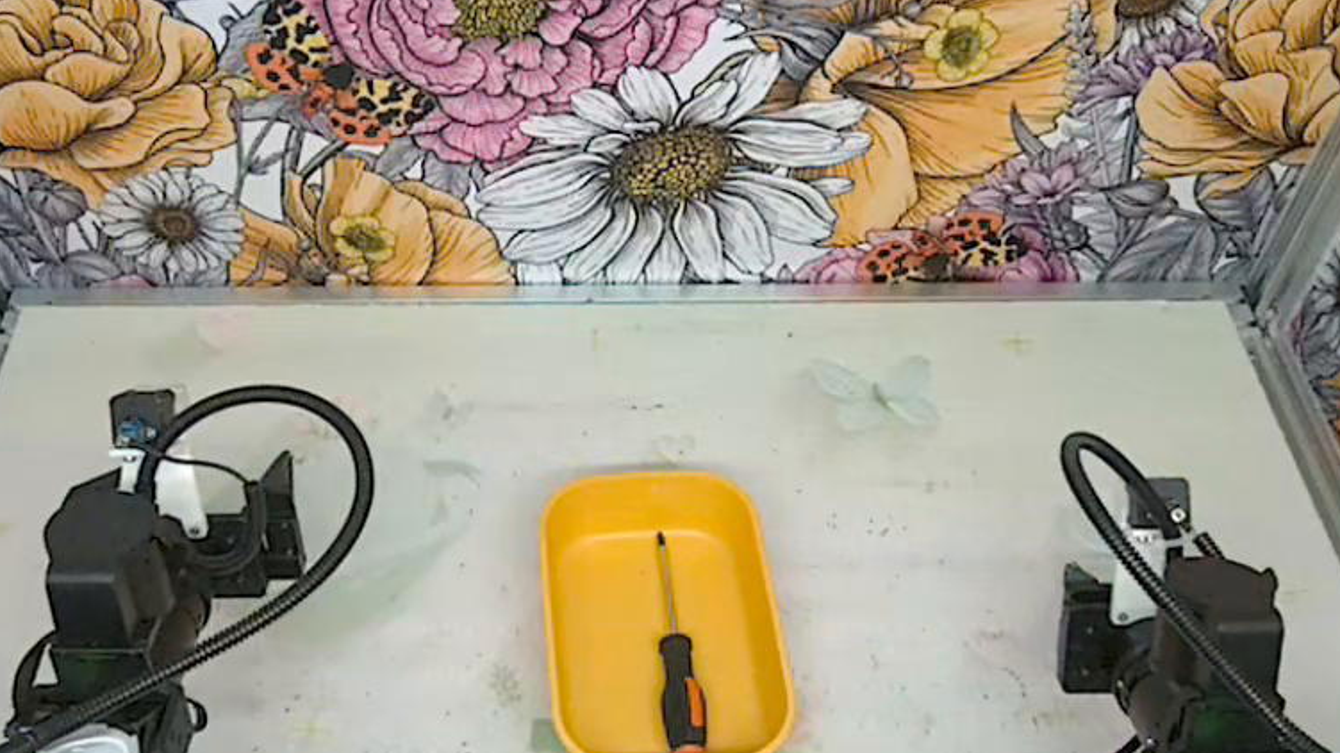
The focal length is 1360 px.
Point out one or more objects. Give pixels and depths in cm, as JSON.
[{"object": "screwdriver black orange handle", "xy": [684, 723], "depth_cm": 93.0}, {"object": "yellow plastic bin", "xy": [611, 600], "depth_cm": 104.4}]
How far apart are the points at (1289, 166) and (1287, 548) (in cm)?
34.2
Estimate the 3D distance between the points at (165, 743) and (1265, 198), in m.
1.039
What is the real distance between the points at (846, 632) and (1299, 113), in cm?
59.7
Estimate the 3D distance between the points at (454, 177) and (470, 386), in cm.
18.2
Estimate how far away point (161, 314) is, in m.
1.253
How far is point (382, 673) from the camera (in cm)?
99.9
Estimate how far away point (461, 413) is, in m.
1.158
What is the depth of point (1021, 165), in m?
1.179
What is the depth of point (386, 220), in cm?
122.0
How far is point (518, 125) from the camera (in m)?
1.139
